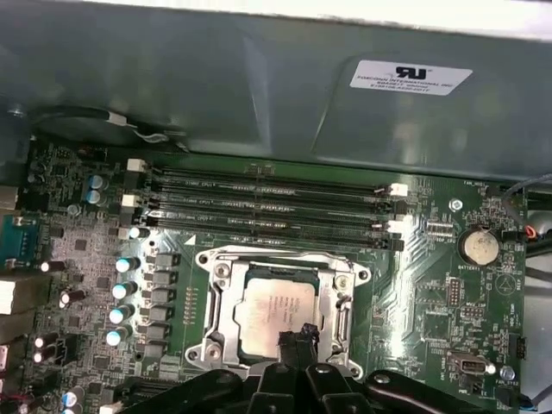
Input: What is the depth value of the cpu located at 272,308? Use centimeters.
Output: About 19.4 cm
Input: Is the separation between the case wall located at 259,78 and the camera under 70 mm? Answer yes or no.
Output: No
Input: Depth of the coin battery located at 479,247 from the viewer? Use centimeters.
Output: About 19.8 cm
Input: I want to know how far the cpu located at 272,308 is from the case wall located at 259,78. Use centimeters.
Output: About 12.9 cm
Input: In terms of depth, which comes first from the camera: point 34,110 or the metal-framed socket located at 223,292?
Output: Point 34,110
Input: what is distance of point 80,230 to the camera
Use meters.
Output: About 0.207 m
